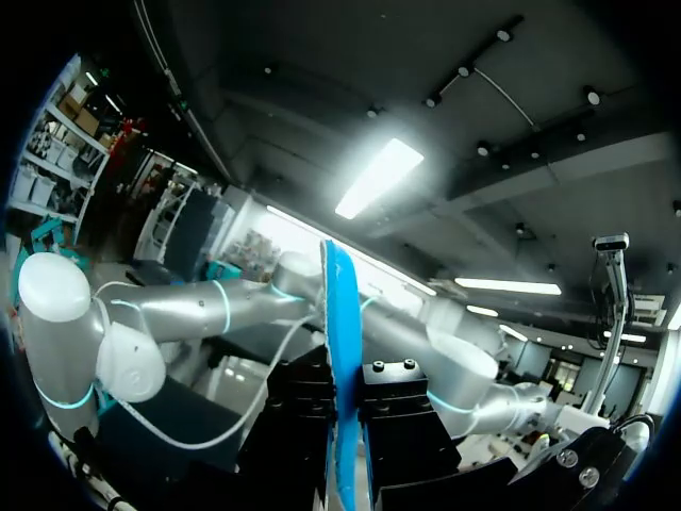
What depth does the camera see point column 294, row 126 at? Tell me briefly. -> That's 2.95 meters.
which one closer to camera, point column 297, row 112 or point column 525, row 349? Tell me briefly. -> Point column 297, row 112 sits closer.
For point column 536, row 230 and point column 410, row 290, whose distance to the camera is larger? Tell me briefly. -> Point column 410, row 290 is further away.
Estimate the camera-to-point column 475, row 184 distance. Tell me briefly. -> About 2.15 meters.
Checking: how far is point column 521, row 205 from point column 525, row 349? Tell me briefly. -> Best guess: 4.65 meters.
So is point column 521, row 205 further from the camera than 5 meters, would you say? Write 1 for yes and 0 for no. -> 0
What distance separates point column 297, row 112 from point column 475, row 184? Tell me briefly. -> roughly 2.54 meters
